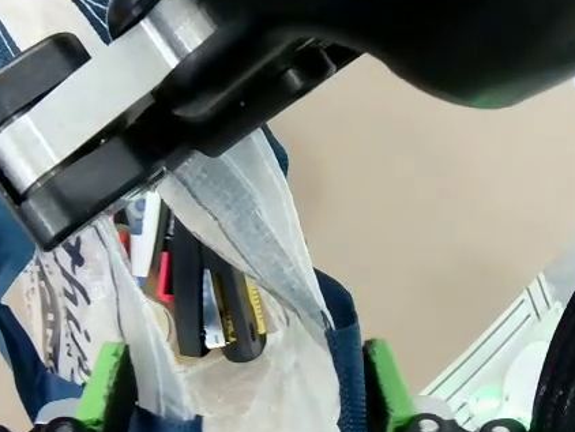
Question: what is distance of the spot at (398, 243) to the camera
In cm, please.
Answer: 47.0 centimetres

Question: what is distance of the spot at (428, 243) to the camera
In cm, please.
Answer: 48.6 centimetres

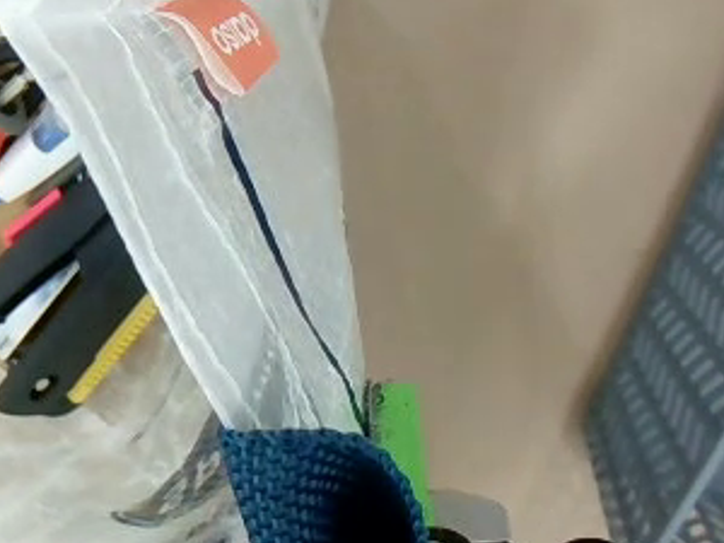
Question: what is distance of the spot at (676, 307) to the camera
In cm, please.
Answer: 32.5 centimetres

Question: what is distance of the spot at (377, 141) to the camera
In cm, please.
Answer: 35.2 centimetres

